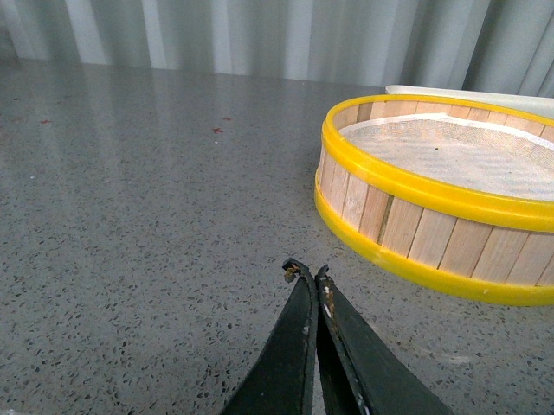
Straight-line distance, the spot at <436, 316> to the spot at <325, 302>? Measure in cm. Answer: 13.6
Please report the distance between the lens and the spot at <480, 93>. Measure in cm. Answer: 66.7
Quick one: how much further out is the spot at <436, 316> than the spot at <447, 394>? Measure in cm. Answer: 3.9
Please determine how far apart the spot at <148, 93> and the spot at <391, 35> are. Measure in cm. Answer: 45.4
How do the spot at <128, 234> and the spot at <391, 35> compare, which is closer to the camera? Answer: spot at <128, 234>
